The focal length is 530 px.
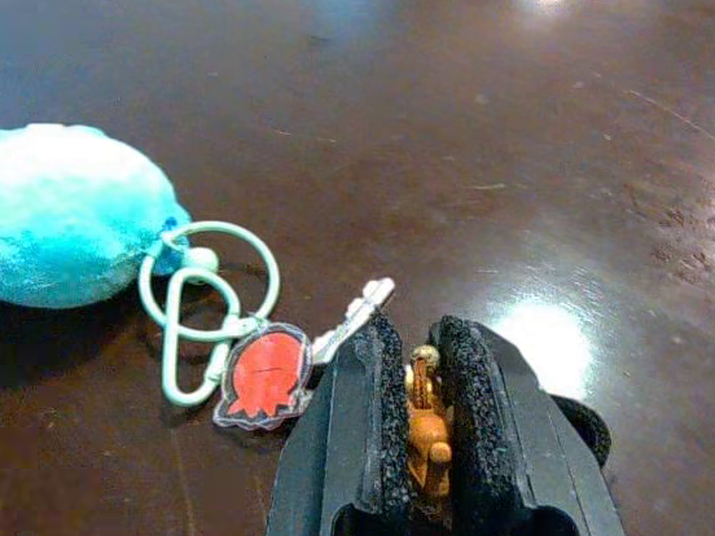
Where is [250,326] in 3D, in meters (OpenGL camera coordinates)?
(-0.030, -0.017, -0.150)

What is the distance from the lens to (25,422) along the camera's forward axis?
0.14m

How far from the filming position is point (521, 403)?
0.262 ft

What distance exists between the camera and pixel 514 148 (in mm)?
203

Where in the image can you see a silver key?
(355, 315)

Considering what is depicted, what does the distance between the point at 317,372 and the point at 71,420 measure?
0.07 meters

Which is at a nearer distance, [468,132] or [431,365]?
[431,365]

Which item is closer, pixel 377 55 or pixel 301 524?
pixel 301 524

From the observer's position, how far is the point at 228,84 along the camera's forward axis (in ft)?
0.80

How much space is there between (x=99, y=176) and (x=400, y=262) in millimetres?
91

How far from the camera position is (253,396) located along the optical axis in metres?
0.14

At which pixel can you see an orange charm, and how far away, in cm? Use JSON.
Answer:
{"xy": [429, 424], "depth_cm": 9.0}

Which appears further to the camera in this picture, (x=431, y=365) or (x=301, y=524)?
(x=431, y=365)

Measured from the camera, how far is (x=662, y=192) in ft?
0.60

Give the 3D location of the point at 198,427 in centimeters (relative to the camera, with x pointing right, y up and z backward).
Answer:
(-4.1, -4.1, -13.6)

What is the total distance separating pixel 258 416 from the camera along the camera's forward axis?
0.438 ft

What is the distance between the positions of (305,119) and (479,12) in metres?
0.12

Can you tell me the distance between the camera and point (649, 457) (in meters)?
0.12

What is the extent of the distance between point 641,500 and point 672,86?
0.18 meters
